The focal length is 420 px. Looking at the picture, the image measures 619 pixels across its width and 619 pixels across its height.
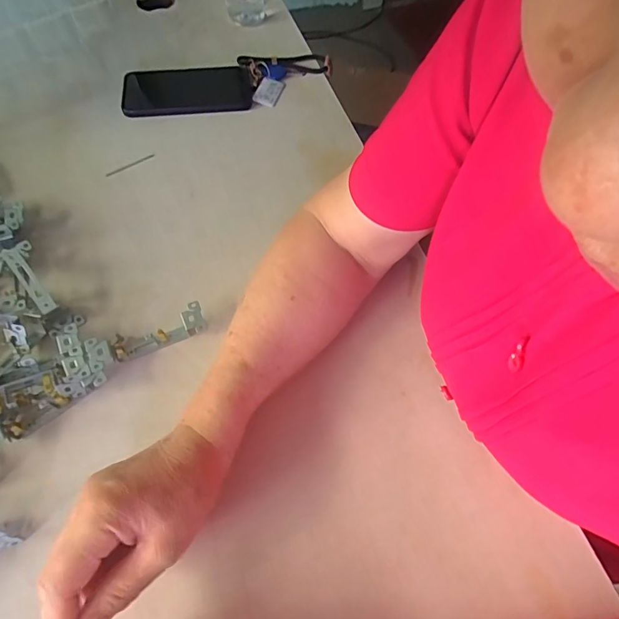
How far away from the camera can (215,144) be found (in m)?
0.529

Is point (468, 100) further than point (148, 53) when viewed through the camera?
No

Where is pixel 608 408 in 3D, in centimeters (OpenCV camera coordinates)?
(15.2, 5.0, 21.3)

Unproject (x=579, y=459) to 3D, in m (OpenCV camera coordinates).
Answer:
(0.147, 0.082, 0.228)

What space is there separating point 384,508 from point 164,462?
183 mm

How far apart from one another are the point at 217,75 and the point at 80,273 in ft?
1.273

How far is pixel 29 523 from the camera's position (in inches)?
13.18

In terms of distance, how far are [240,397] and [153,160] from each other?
0.346m

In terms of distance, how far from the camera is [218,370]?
0.331m

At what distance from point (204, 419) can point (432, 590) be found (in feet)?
0.718

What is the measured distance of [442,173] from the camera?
29.0 centimetres

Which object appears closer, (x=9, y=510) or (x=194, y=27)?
(x=9, y=510)

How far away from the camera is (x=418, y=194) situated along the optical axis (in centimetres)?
30.9

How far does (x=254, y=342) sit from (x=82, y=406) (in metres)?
0.173

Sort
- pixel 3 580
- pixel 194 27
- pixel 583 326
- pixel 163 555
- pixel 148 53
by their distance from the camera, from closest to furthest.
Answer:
pixel 583 326 < pixel 163 555 < pixel 3 580 < pixel 148 53 < pixel 194 27

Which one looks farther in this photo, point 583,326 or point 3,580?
point 3,580

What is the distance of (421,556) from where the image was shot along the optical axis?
0.333 meters

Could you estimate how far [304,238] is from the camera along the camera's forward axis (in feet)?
1.207

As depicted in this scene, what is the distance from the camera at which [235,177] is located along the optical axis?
511mm

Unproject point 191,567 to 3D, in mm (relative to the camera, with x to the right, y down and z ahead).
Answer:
(-90, 196, 318)

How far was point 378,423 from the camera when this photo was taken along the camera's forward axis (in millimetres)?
374

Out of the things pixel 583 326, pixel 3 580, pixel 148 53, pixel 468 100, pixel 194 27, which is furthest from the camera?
pixel 194 27

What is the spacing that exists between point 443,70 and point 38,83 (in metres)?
0.502
